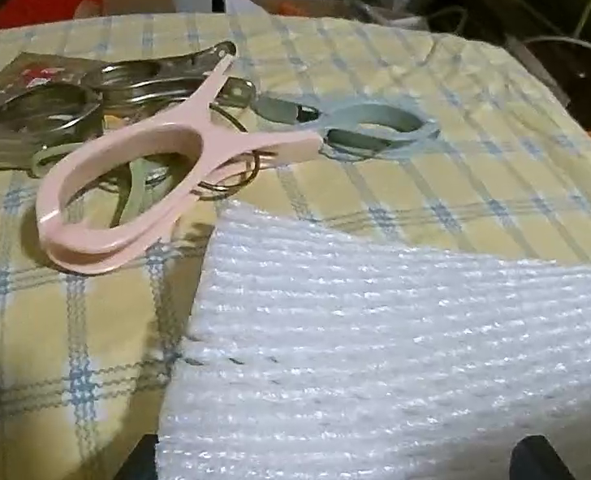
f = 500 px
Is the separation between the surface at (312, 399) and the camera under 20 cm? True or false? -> True.
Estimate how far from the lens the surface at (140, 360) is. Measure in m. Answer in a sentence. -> The camera is separated from the surface at (140, 360) by 0.140 m.
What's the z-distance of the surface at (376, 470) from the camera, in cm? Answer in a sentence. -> Measured from the camera, the surface at (376, 470) is 10.9 cm away.
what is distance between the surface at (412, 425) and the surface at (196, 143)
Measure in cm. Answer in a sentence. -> The vector from the surface at (412, 425) to the surface at (196, 143) has a length of 12.8 cm.
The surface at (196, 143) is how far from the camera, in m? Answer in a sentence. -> The surface at (196, 143) is at a depth of 0.188 m.
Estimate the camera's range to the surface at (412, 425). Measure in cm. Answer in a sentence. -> Looking through the camera, the surface at (412, 425) is about 11.9 cm away.
